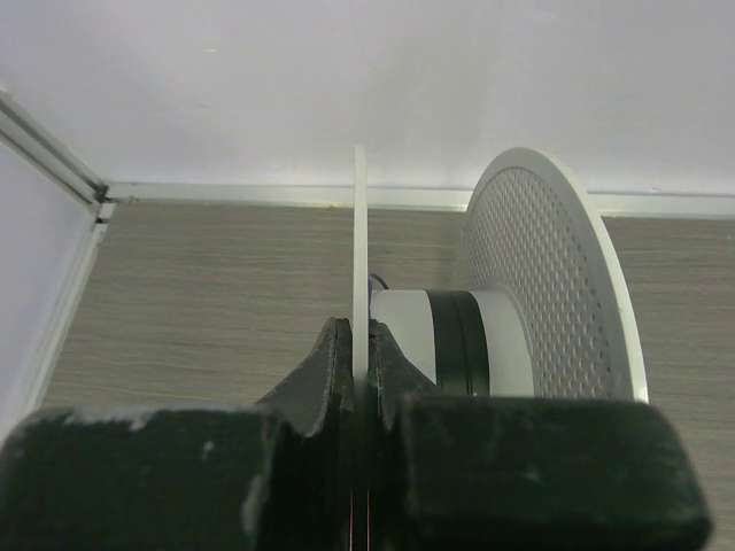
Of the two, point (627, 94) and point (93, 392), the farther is point (93, 392).
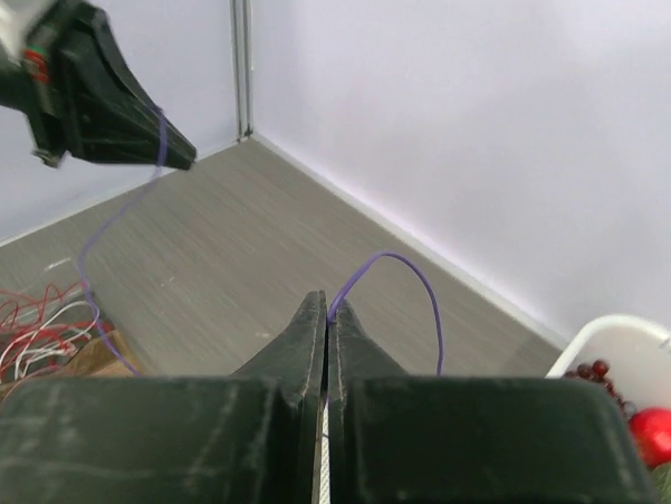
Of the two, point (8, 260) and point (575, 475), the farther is point (8, 260).
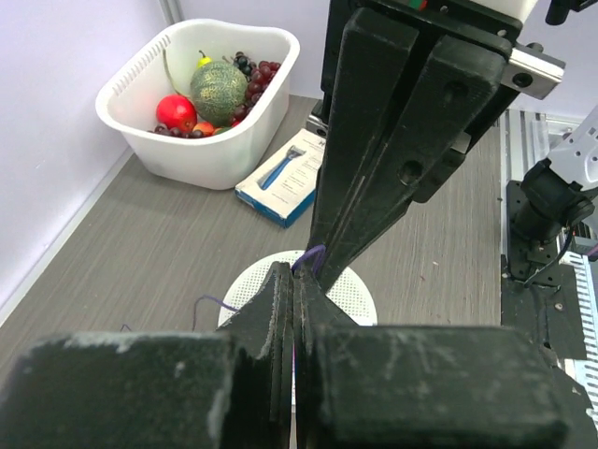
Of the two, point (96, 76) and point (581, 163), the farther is point (96, 76).
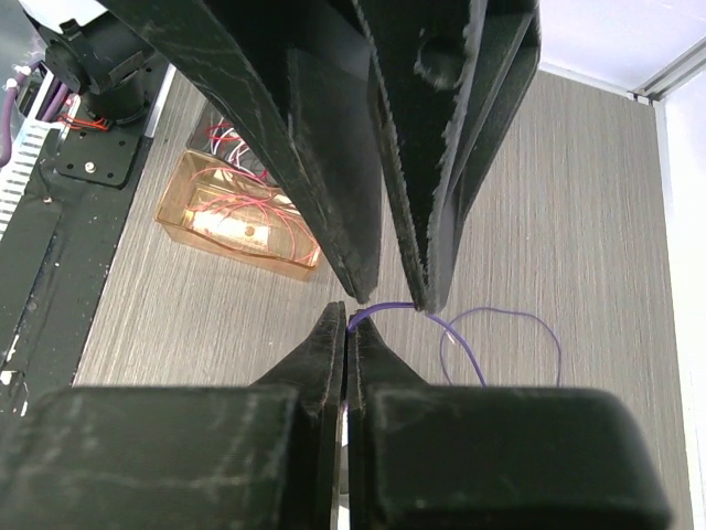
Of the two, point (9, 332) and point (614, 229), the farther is point (614, 229).
